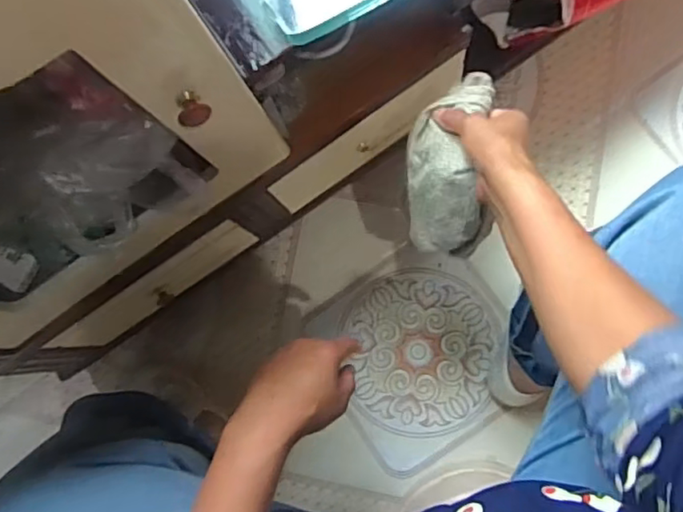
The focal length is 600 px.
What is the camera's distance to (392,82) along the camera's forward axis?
0.670m

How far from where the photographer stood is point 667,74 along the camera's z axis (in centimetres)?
87.4

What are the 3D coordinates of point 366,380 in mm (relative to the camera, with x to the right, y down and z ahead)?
(37, 183, 879)

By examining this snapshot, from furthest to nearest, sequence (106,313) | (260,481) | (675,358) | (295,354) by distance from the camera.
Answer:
(106,313) → (295,354) → (260,481) → (675,358)

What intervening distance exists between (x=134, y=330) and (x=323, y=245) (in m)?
0.302

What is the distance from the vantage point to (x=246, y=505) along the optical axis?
0.422 m

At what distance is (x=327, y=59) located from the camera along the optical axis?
25.80 inches

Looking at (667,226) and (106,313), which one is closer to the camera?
(667,226)

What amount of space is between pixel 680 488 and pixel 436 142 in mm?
380

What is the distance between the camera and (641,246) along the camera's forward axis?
1.495 ft

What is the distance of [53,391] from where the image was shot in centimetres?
93.5

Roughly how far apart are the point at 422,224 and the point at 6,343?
451 mm

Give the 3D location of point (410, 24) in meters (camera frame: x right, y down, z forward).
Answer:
(0.074, -0.249, 0.642)

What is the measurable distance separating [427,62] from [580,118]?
0.337 meters

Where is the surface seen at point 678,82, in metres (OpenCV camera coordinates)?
(0.489, -0.253, 0.868)

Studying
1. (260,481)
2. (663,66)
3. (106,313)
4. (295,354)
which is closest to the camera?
(260,481)

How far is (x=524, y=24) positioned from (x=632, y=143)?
0.251 m

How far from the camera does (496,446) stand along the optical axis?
0.830m

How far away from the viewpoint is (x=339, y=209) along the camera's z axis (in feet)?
2.976

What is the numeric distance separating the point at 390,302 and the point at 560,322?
1.494 ft

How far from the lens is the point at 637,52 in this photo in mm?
882

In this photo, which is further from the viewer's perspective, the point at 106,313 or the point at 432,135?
the point at 106,313

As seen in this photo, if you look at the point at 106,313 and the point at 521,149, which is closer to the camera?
the point at 521,149
